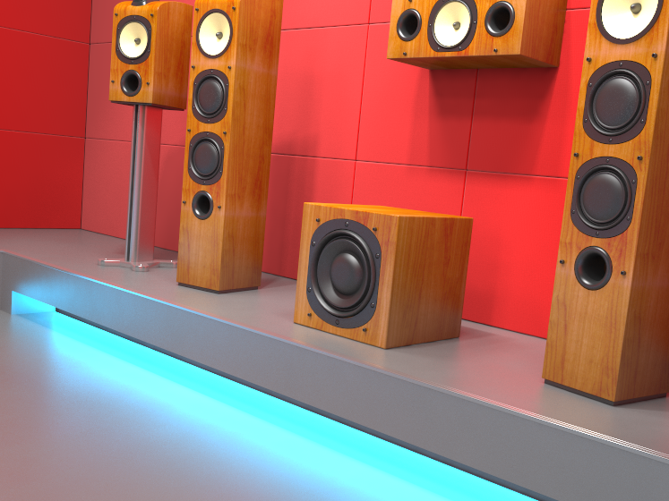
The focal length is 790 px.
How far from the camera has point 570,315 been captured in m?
1.85

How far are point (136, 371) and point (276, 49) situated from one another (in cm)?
121

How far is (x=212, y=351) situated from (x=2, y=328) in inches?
43.8

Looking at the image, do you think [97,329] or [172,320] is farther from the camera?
[97,329]

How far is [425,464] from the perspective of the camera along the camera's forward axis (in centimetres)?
198

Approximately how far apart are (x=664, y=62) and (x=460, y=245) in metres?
0.80

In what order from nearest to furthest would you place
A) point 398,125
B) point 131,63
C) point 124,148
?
point 398,125
point 131,63
point 124,148

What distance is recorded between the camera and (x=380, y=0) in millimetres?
2911

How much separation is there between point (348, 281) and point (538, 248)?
668 millimetres

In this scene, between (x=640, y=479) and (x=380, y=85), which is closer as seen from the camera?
(x=640, y=479)

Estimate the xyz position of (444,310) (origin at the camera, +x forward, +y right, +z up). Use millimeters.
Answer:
(2287, 318, -175)

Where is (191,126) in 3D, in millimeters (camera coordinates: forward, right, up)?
(2769, -496, 429)

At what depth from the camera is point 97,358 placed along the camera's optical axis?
2703 mm

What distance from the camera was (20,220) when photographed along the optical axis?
164 inches

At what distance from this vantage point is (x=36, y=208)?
421 cm

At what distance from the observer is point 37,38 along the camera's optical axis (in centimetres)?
410

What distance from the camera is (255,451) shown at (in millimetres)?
1968

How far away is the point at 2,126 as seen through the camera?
4.03 m

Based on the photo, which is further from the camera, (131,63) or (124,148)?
(124,148)

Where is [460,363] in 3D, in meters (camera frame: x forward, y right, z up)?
(2.03, 0.32, -0.29)

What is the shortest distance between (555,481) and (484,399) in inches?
8.9

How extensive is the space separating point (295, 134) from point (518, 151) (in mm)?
1034

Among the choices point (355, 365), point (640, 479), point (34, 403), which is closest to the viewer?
point (640, 479)
